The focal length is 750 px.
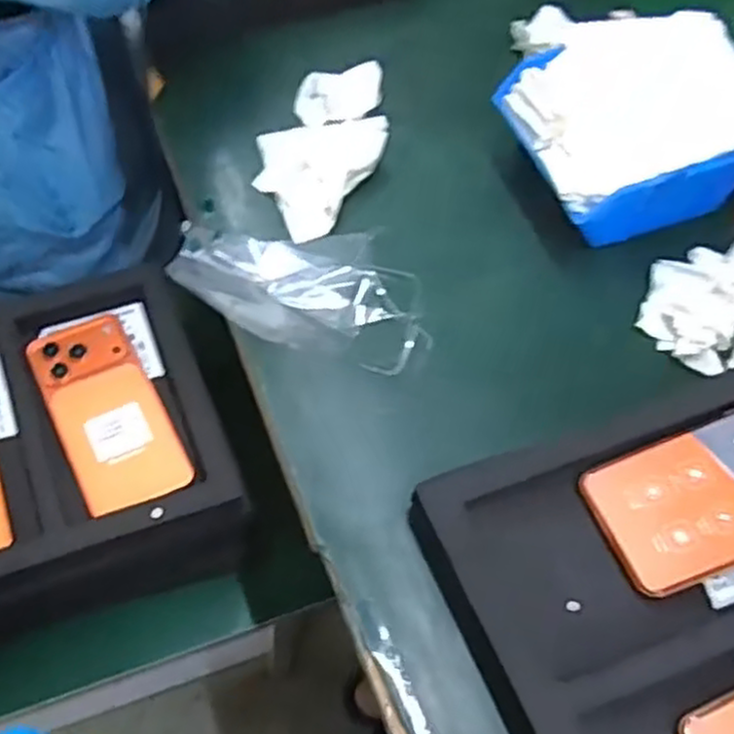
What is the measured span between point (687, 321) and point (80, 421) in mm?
409

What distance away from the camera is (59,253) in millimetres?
787

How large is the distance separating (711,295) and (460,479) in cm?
20.9

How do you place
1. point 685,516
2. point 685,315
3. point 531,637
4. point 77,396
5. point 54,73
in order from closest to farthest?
point 531,637
point 685,516
point 685,315
point 77,396
point 54,73

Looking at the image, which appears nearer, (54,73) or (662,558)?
(662,558)

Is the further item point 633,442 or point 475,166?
point 475,166

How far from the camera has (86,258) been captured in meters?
0.802

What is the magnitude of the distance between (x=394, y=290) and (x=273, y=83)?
0.199 meters

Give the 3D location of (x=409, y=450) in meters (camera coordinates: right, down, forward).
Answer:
(0.023, 0.049, 0.435)

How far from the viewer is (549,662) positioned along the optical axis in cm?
36.8

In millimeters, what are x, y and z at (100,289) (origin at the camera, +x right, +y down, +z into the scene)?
(-207, -59, 577)

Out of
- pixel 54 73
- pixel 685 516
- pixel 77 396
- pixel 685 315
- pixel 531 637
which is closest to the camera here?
pixel 531 637

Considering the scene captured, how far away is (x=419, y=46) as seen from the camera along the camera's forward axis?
24.03 inches

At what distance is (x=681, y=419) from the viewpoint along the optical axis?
44.3 centimetres

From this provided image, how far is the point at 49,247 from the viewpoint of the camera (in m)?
0.776

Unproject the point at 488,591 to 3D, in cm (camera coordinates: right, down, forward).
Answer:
(6.2, 11.6, 38.5)

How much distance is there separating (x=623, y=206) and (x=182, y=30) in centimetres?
34.5

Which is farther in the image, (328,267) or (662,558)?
(328,267)

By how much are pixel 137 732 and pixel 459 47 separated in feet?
3.024

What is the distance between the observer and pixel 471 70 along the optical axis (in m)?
0.605

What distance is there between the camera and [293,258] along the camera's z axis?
1.681ft

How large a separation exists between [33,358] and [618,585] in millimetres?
433

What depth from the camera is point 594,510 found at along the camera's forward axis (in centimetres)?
42.2
